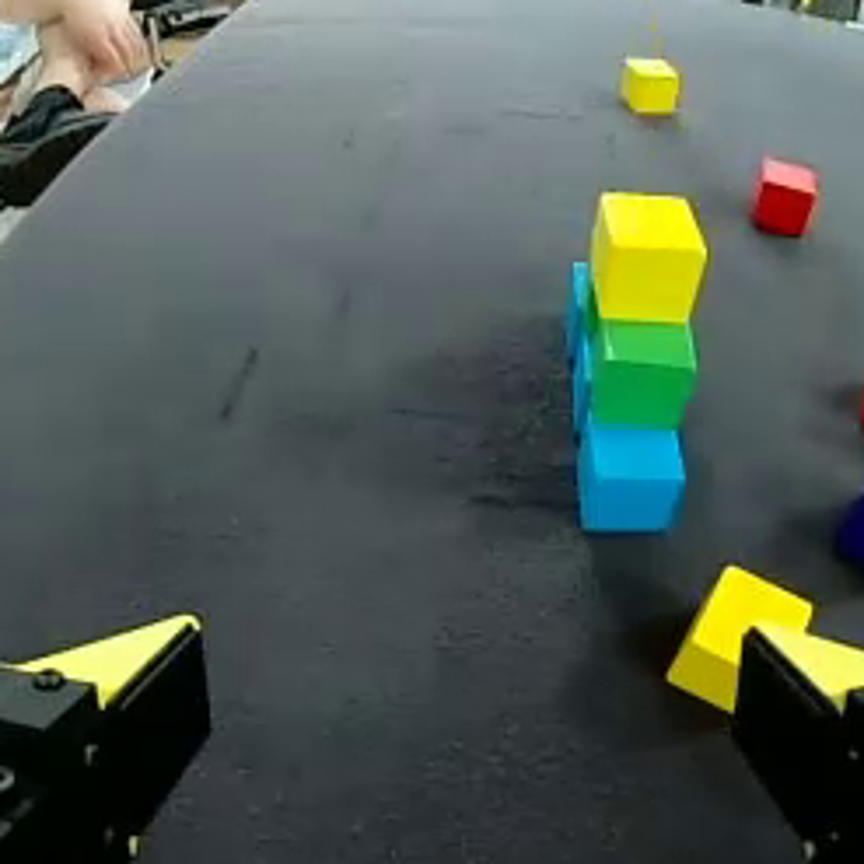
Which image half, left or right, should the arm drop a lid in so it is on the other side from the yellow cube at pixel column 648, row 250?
left
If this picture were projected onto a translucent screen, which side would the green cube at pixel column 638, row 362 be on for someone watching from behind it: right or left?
left
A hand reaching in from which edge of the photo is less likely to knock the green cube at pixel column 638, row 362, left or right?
left
